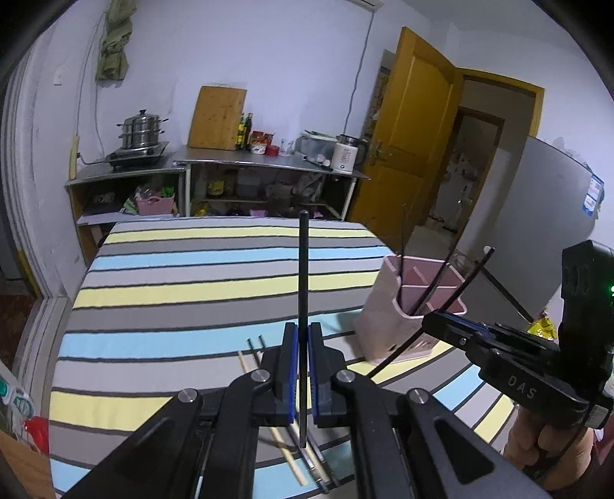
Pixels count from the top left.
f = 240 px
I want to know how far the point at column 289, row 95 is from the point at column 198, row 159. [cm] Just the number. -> 84.3
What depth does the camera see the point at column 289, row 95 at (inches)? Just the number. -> 52.7
